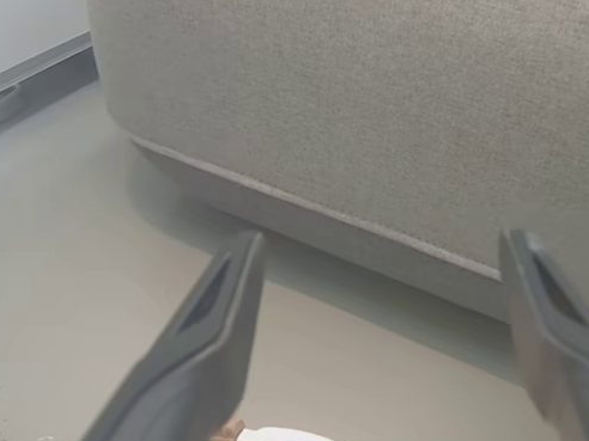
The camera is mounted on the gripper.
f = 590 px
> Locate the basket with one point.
No basket in this image.
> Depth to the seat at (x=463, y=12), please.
12.3 inches.
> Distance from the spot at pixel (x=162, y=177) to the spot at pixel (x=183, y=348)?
24.0 inches.
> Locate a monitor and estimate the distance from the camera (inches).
Not in frame.
